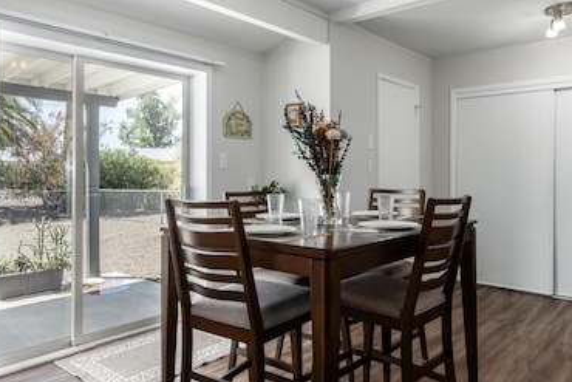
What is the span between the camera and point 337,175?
2379mm

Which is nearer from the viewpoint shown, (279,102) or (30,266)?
(30,266)

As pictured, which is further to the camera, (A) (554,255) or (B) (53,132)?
(A) (554,255)

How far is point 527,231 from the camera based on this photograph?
4.37 meters

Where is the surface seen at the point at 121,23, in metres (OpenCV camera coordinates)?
(-1.05, -1.07, 2.98)

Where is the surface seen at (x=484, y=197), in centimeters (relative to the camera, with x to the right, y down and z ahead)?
(189, 5, 459)

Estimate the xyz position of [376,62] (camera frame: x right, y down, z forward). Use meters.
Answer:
(0.77, -1.11, 4.05)

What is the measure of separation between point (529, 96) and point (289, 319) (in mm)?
3476

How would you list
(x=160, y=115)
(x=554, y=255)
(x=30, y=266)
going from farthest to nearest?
(x=554, y=255), (x=160, y=115), (x=30, y=266)

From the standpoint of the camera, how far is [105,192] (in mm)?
3119

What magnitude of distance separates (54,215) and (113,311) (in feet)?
2.59

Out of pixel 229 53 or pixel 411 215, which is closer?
pixel 411 215

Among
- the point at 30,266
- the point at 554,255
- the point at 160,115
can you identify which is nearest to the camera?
the point at 30,266

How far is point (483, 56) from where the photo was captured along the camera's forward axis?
4525mm

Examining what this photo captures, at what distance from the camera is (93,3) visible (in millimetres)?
2798

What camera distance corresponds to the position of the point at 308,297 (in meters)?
2.00

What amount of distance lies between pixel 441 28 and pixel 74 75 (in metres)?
2.81

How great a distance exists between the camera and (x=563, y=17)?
3497 millimetres

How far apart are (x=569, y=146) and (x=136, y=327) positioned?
3783 mm

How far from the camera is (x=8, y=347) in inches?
109

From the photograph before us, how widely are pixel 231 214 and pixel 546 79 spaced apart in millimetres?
3651

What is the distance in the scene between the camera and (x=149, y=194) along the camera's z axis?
11.1 ft

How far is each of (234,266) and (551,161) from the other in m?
3.57
